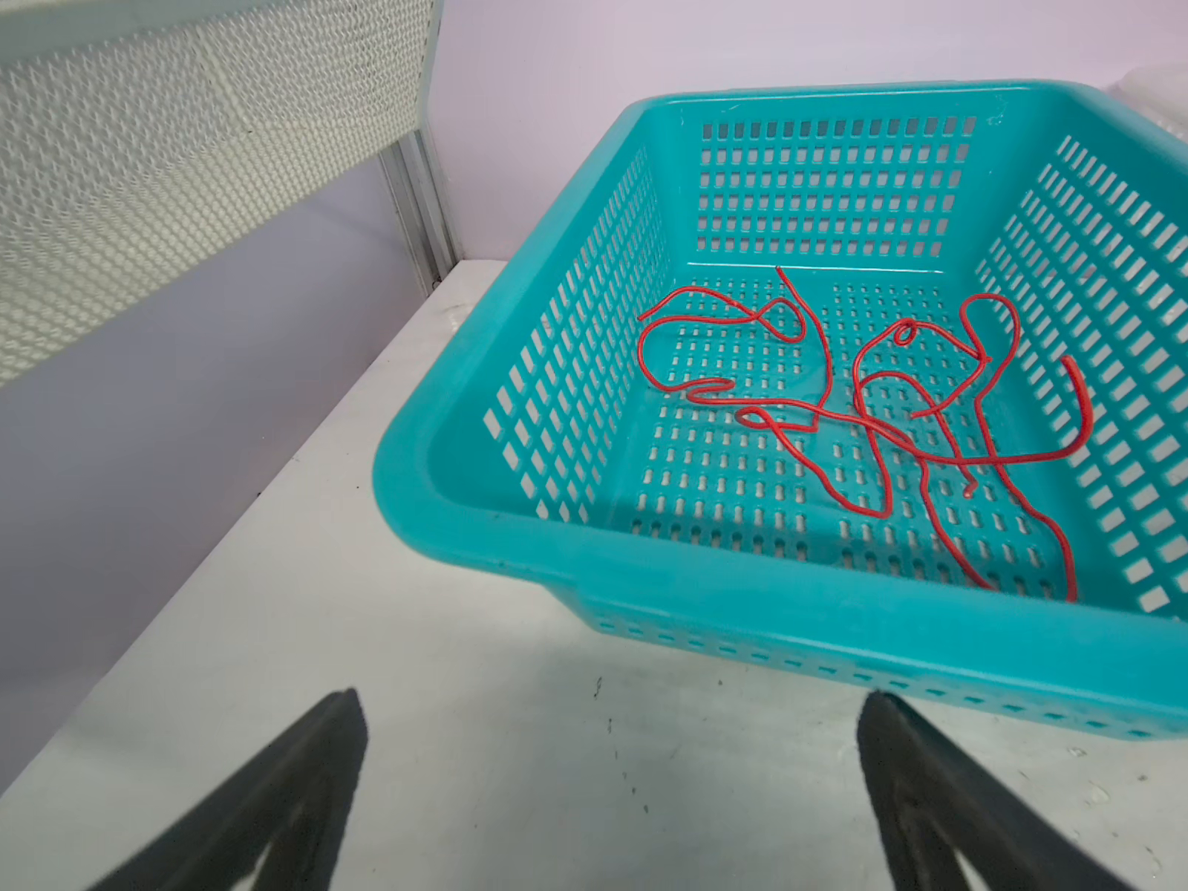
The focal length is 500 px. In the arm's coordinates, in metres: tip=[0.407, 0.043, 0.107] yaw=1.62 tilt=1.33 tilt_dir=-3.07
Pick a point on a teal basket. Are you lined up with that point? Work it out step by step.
Teal basket: pixel (912, 196)
Spot straight below the gripper: (638, 856)
Error right in the image ≈ 0.200 m
Error up in the image ≈ 0.306 m
Image right, in the arm's axes = (cos(yaw), sin(yaw)) = (cos(1.62), sin(1.62)) = (-0.049, 0.999)
Image up, in the arm's axes = (-sin(yaw), cos(yaw)) = (-0.999, -0.049)
Move = error right × image right + error up × image up = 0.200 × (-0.049, 0.999) + 0.306 × (-0.999, -0.049) = (-0.315, 0.185) m
Goal = tip + move = (0.407, 0.043) + (-0.315, 0.185) = (0.092, 0.228) m
Length of the move = √((-0.315)² + 0.185²) = 0.365 m
Lined up (within 0.02 m)? 0.365 ≥ 0.02, so no
